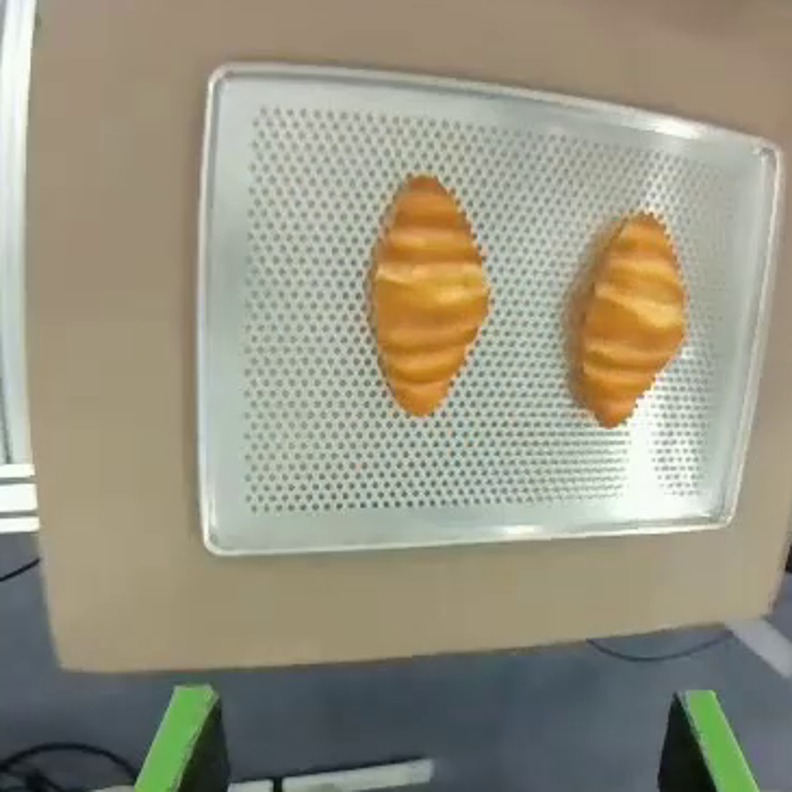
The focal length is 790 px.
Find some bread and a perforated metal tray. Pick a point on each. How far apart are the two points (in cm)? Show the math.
Bread: pixel (430, 296), depth ~ 45.0 cm
Perforated metal tray: pixel (313, 463), depth ~ 51.2 cm
Gap in the image plane ~ 12.4 cm
Depth gap = 51.2 - 45.0 = 6.2 cm
Total distance = sqrt(gap in the image plane**2 + depth gap**2) = sqrt(12.4**2 + 6.2**2) = 13.9 cm
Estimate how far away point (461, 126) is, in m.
0.465
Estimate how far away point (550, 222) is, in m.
0.504
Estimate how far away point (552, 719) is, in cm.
181.8
